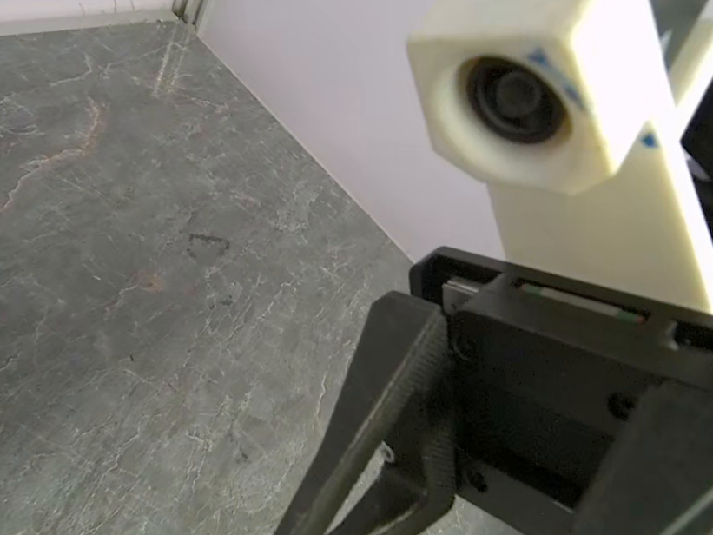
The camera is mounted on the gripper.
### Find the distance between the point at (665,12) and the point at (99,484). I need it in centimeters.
39.6 cm.

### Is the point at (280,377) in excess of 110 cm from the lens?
No.

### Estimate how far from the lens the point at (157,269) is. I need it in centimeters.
51.3 cm.

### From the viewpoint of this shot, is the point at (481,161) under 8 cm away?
No.

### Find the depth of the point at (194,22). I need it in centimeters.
82.0 cm.

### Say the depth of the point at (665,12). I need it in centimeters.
9.3 cm.

